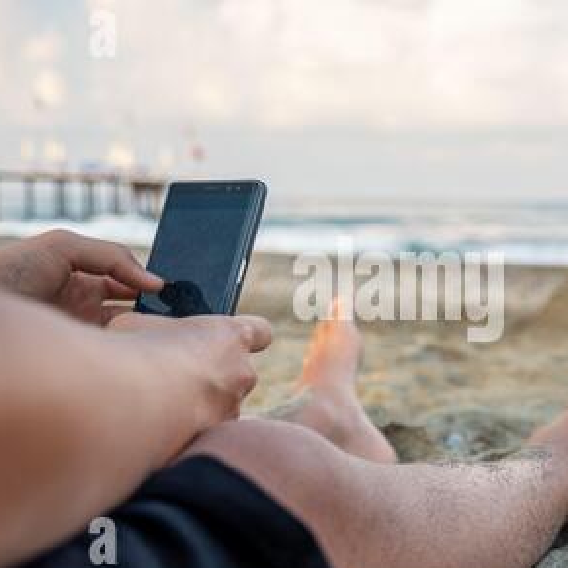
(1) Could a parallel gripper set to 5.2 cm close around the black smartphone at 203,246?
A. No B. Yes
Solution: A
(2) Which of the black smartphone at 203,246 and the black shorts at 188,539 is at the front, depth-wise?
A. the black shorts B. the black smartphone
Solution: A
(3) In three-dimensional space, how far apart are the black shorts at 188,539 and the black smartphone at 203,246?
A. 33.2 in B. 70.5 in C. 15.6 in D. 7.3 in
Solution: C
